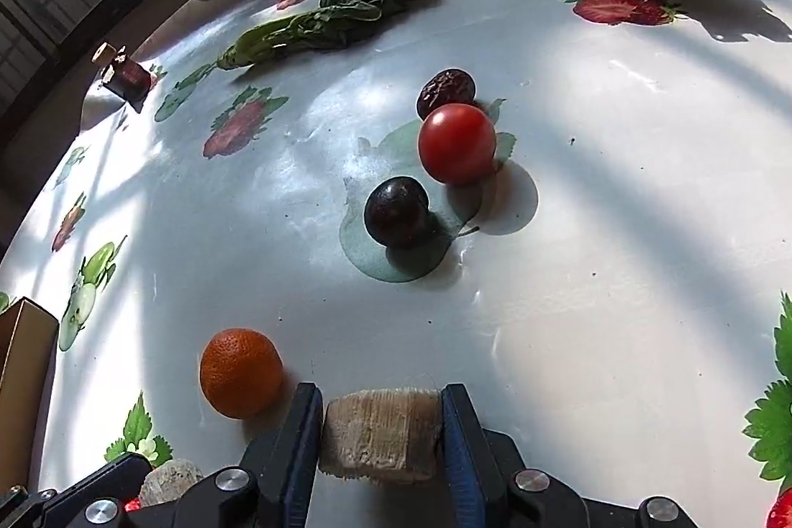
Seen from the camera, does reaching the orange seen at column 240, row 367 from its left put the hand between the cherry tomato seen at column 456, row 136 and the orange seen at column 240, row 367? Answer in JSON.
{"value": "no"}

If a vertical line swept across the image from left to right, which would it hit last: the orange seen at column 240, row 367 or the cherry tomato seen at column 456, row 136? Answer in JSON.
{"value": "the cherry tomato"}

